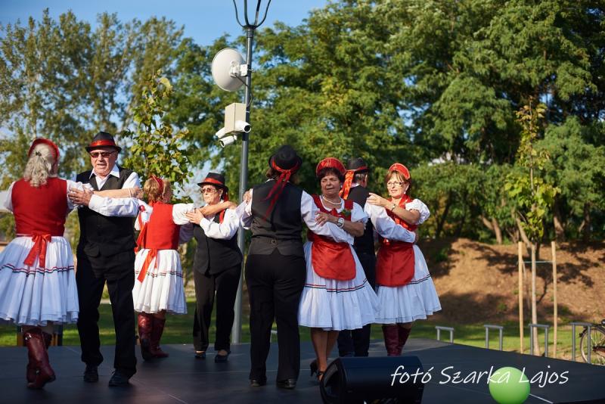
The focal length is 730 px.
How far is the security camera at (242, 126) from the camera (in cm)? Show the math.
Opposite edges: (234, 126), (251, 126)
Real size: about 19.8 cm
Size in pixels = 251 - 234 = 17 px
Depth = focal length * real size / size in pixels = 730 * 19.8 / 17 = 850.2 cm
